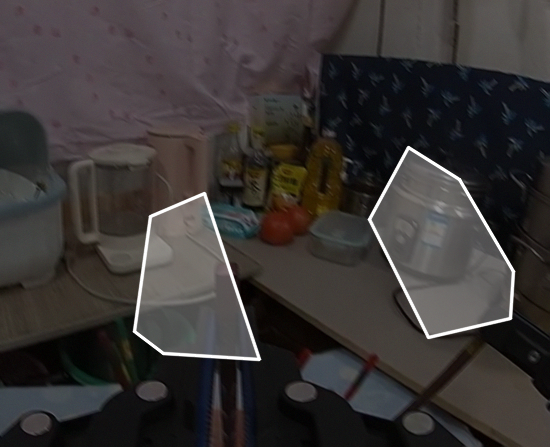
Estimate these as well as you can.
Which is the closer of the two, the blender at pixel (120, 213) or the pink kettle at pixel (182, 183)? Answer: the blender
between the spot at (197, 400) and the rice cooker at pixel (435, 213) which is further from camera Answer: the rice cooker at pixel (435, 213)
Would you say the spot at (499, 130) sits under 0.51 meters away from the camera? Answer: no
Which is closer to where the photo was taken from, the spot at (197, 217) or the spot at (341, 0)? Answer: the spot at (197, 217)
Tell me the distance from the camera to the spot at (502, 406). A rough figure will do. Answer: 0.50 meters
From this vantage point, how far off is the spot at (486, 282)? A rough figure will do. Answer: 0.90 meters
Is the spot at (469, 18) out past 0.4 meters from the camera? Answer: yes
